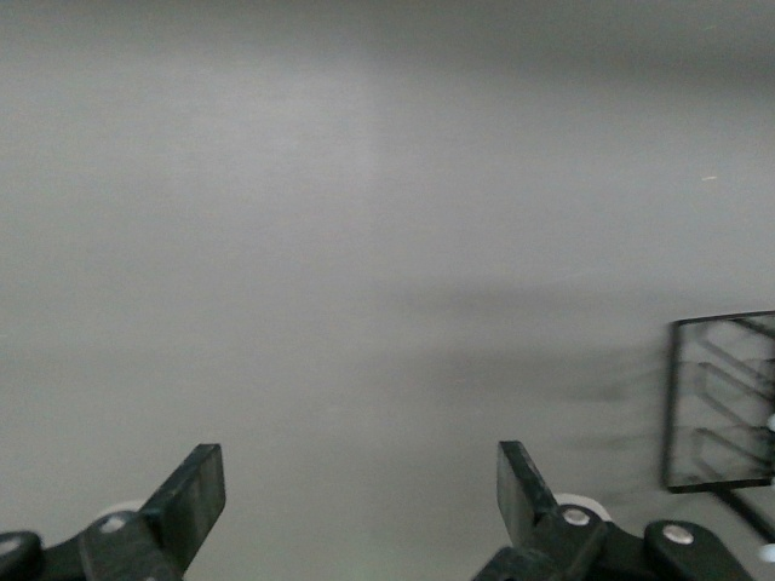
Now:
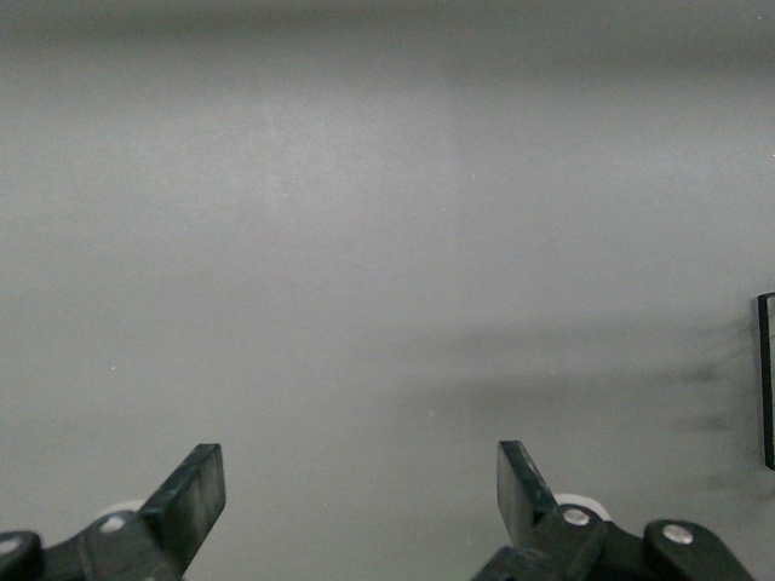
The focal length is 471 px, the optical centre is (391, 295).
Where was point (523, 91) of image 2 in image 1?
[452, 80]
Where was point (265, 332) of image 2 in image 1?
[165, 311]
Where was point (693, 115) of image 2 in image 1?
[629, 125]
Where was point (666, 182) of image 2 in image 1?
[594, 193]
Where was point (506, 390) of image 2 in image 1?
[410, 391]
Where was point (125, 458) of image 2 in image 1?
[15, 426]
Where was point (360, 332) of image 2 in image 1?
[263, 320]
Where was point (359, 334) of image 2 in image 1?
[262, 322]
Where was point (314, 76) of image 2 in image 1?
[225, 41]
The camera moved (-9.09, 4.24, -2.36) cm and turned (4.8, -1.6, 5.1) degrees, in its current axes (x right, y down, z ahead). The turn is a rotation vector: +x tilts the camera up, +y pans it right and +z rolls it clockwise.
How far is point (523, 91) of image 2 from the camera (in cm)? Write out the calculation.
Same point in image 1: (452, 80)
Lens distortion: small
Without the rotation = (452, 80) rotated by (-4.8, 1.6, -5.1) degrees = (446, 120)
Shift in x = 446 − 523 = -77 px
Pixels from centre = 446 − 391 = 55 px
Depth = (focal length × move right − pixels from centre × move ahead) / shift = (471 × (-9.09) − 55 × (-2.36)) / (-77) = (-4281.39 − (-129.8)) / (-77) = -4151.59 / (-77) = 53.9 cm
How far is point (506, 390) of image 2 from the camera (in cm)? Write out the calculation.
Same point in image 1: (410, 391)
Lens distortion: small
Without the rotation = (410, 391) rotated by (-4.8, 1.6, -5.1) degrees = (434, 430)
Shift in x = 434 − 506 = -72 px
Pixels from centre = 434 − 391 = 43 px
Depth = (focal length × move right − pixels from centre × move ahead) / shift = (471 × (-9.09) − 43 × (-2.36)) / (-72) = (-4281.39 − (-101.48)) / (-72) = -4179.91 / (-72) = 58.1 cm
